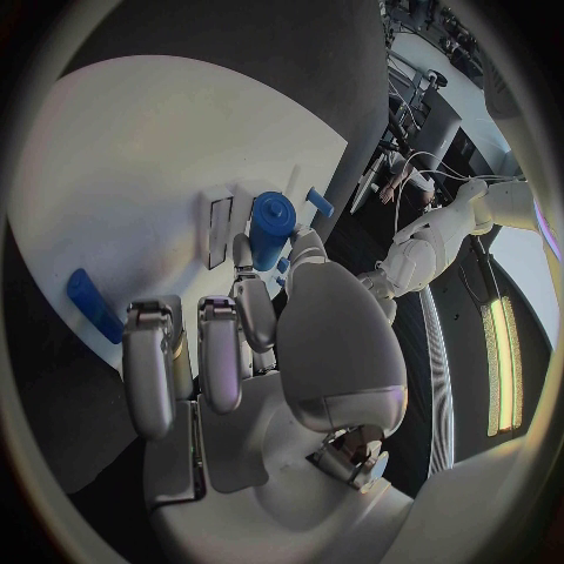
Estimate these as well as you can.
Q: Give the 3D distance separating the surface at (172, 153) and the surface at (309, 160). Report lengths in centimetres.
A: 16.2 centimetres
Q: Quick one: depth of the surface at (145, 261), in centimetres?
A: 8.2 centimetres
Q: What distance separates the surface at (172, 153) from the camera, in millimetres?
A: 61 millimetres
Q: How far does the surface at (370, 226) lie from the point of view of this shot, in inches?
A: 90.6 inches
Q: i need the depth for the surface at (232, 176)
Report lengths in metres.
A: 0.105 metres
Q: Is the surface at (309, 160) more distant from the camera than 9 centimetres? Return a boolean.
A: true
